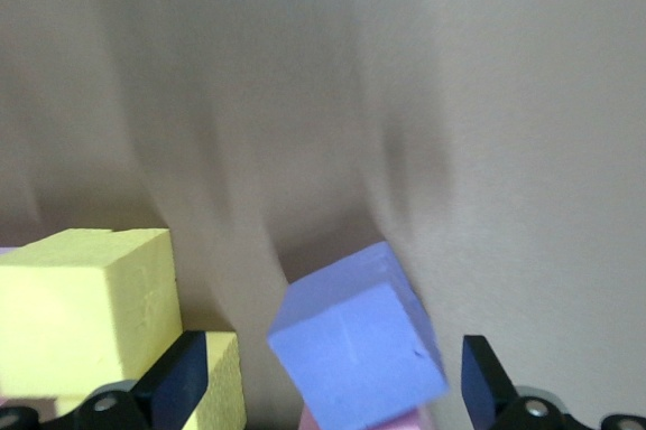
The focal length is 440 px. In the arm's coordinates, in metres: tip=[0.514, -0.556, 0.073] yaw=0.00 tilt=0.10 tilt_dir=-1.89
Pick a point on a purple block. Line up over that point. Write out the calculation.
Purple block: at (352, 338)
Where the gripper would land: (335, 356)
Offset right in the picture: about 0.007 m
Offset up in the picture: about 0.008 m
Picture right, in the arm's axes = (cos(yaw), sin(yaw)) = (cos(0.00), sin(0.00)) = (1.000, 0.000)
Picture up, in the arm's axes = (-sin(yaw), cos(yaw)) = (0.000, 1.000)
Move = offset right * picture right + offset up * picture up = 0.007 * (1.000, 0.000) + 0.008 * (0.000, 1.000) = (0.007, 0.008) m
Goal = tip + move = (0.514, -0.556) + (0.007, 0.008) = (0.521, -0.548) m
Distance to move = sqrt(0.007^2 + 0.008^2) = 0.011 m
Lined up to begin with (within 0.02 m)? 0.011 < 0.02, so yes
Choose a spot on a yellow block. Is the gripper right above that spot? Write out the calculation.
Yellow block: at (91, 306)
Where the gripper would land: (335, 356)
Offset right in the picture: about -0.106 m
Offset up in the picture: about 0.012 m
Picture right, in the arm's axes = (cos(yaw), sin(yaw)) = (cos(0.00), sin(0.00)) = (1.000, 0.000)
Picture up, in the arm's axes = (-sin(yaw), cos(yaw)) = (0.000, 1.000)
Move = offset right * picture right + offset up * picture up = -0.106 * (1.000, 0.000) + 0.012 * (0.000, 1.000) = (-0.106, 0.012) m
Goal = tip + move = (0.514, -0.556) + (-0.106, 0.012) = (0.408, -0.544) m
Distance to move = sqrt((-0.106)^2 + 0.012^2) = 0.107 m
Lined up (within 0.02 m)? 0.107 >= 0.02, so no
